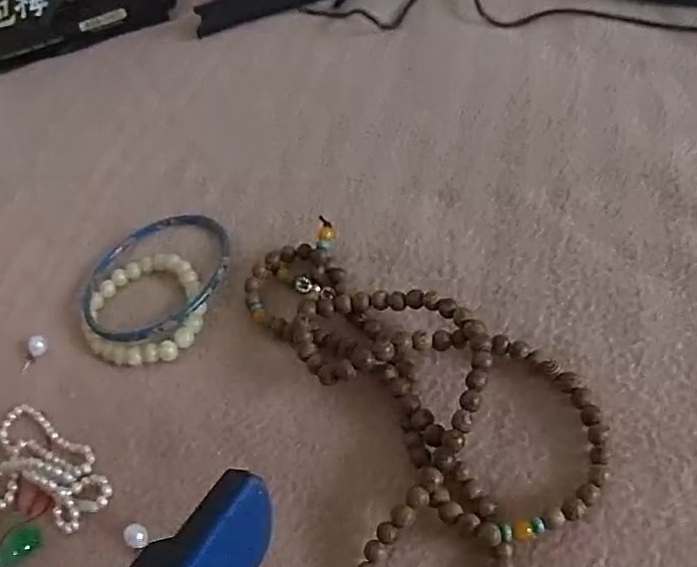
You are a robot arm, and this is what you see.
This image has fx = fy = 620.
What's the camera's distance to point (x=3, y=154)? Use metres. Around 0.38 metres
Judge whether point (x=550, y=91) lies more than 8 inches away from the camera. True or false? True
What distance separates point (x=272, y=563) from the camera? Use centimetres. Around 17 centimetres
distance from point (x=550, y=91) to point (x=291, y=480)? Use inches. Around 8 inches
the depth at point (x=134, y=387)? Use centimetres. Around 22 centimetres
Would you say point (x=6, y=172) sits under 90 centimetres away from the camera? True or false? True
